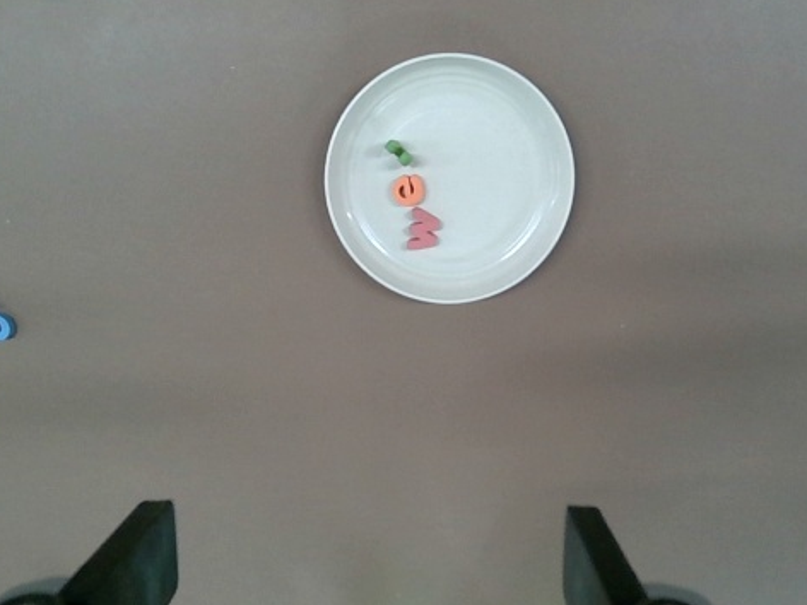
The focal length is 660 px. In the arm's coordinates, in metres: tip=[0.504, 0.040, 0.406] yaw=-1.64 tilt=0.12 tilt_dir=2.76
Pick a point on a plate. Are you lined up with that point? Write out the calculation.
Plate: pixel (486, 140)
Going straight down, the gripper lands at: (419, 240)
Gap right in the image ≈ 0.055 m
Gap up in the image ≈ 0.082 m
Image right, in the arm's axes = (cos(yaw), sin(yaw)) = (cos(-1.64), sin(-1.64)) = (-0.069, -0.998)
Image up, in the arm's axes = (-sin(yaw), cos(yaw)) = (0.998, -0.069)
Move = gap right · image right + gap up · image up = 0.055 · (-0.069, -0.998) + 0.082 · (0.998, -0.069) = (0.078, -0.061) m
Goal = tip + move = (0.504, 0.040) + (0.078, -0.061) = (0.582, -0.021) m
Distance to move = √(0.078² + (-0.061)²) = 0.099 m
Lined up (within 0.02 m)? 0.099 ≥ 0.02, so no
